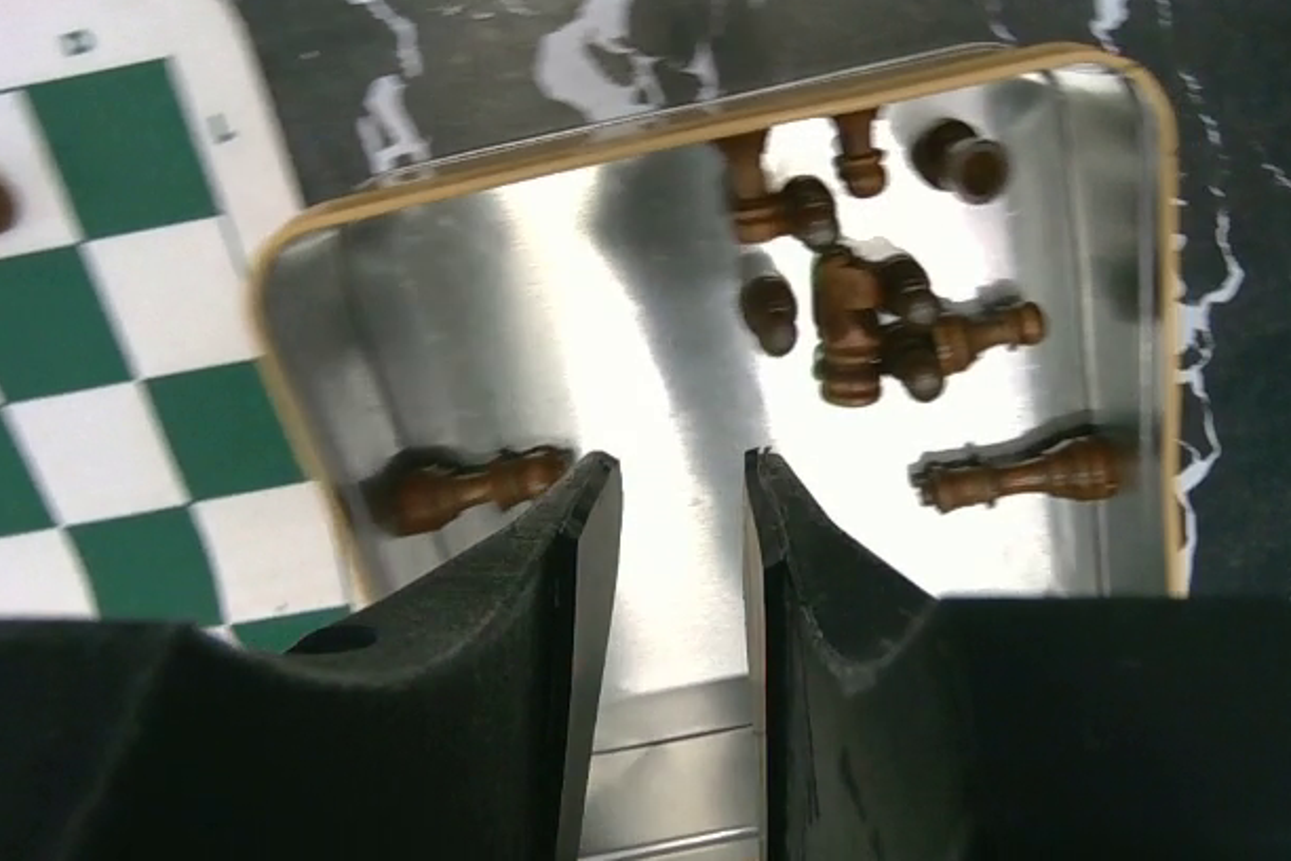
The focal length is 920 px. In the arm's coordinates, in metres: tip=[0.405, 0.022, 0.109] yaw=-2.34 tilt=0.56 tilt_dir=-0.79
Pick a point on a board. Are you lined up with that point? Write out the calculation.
Board: pixel (72, 486)
Going straight down, the gripper lands at: (683, 322)
Gap right in the picture: about -0.168 m
Gap up in the picture: about -0.044 m
Picture right, in the arm's axes = (cos(yaw), sin(yaw)) = (cos(-2.34), sin(-2.34)) = (-0.696, -0.718)
Picture up, in the arm's axes = (-sin(yaw), cos(yaw)) = (0.718, -0.696)
Move = gap right * picture right + gap up * picture up = -0.168 * (-0.696, -0.718) + (-0.044) * (0.718, -0.696) = (0.085, 0.151) m
New position = tip + move = (0.405, 0.022) + (0.085, 0.151) = (0.490, 0.173) m
Distance to move = sqrt(0.085^2 + 0.151^2) = 0.173 m
Lined up (within 0.02 m)? 0.173 >= 0.02, so no
